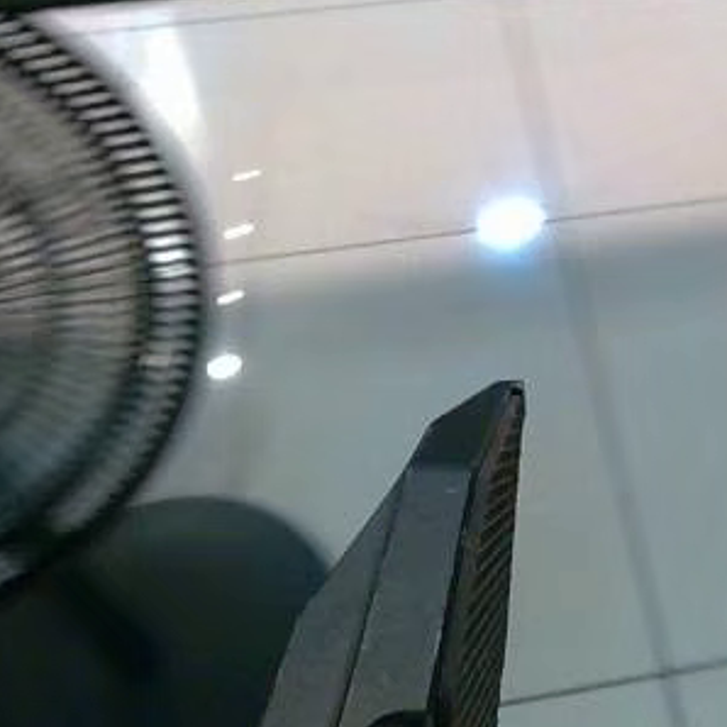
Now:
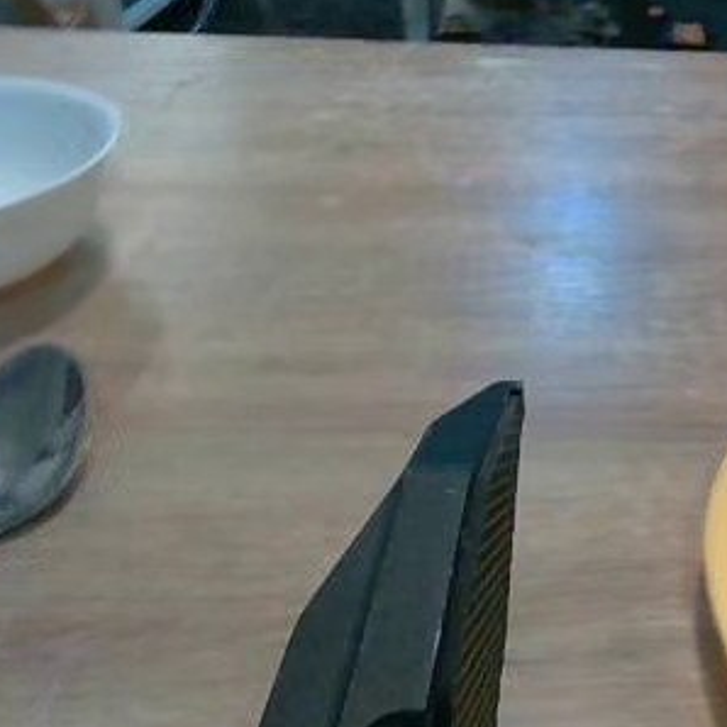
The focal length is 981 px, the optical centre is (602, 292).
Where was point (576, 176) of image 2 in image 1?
out of view
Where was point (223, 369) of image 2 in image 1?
out of view
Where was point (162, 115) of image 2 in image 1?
out of view
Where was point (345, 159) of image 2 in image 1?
out of view
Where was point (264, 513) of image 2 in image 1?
out of view
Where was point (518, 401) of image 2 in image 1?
on the gripper
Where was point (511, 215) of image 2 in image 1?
out of view
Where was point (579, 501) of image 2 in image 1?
out of view
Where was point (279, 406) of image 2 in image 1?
out of view
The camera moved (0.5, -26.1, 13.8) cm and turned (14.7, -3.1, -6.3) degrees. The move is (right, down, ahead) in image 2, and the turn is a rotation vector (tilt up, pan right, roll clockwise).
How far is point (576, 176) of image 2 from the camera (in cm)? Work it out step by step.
Match in image 1: out of view, so can't triangulate
Depth ≈ 46.3 cm
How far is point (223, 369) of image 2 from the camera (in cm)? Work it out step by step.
Match in image 1: out of view, so can't triangulate
Depth ≈ 31.4 cm
